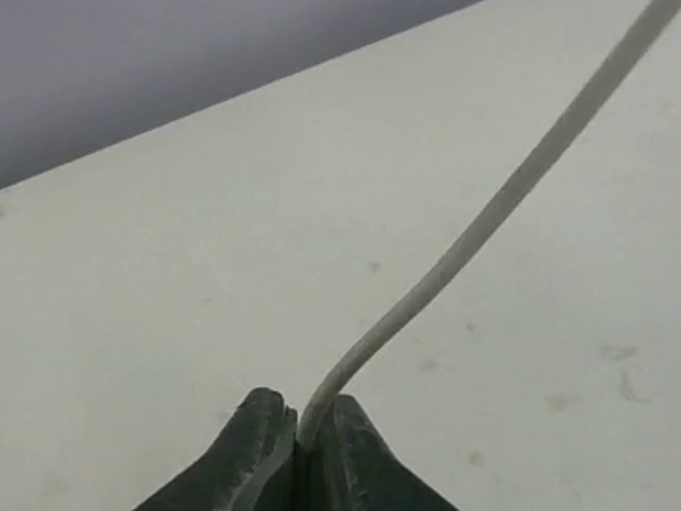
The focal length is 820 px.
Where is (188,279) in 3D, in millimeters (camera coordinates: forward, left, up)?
(484, 91, -15)

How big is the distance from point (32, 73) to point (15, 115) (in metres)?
0.036

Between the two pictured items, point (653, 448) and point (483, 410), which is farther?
point (483, 410)

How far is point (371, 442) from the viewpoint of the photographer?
0.112m

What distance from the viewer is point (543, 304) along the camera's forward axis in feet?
1.358

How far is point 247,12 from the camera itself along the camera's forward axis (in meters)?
0.630

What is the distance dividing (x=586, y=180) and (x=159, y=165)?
0.290 meters

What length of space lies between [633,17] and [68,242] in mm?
420

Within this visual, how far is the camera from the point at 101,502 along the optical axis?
1.251ft

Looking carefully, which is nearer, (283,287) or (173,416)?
(173,416)

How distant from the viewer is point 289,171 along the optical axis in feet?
1.776

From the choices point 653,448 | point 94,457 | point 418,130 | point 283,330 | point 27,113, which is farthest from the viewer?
point 27,113

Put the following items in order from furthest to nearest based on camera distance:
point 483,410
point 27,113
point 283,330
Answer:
point 27,113 > point 283,330 > point 483,410

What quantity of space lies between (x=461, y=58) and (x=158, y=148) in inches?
8.98

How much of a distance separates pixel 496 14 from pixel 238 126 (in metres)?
0.214

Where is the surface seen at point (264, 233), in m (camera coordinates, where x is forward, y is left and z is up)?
(0.500, 0.047, 0.013)

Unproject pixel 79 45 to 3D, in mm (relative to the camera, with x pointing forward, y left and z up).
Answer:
(603, 193, 153)

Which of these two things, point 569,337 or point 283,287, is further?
point 283,287

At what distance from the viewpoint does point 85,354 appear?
1.499 ft

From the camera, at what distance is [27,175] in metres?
0.649

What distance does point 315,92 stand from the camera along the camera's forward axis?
603 millimetres

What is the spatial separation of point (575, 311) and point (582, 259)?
0.121 feet

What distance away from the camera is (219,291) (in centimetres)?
47.1
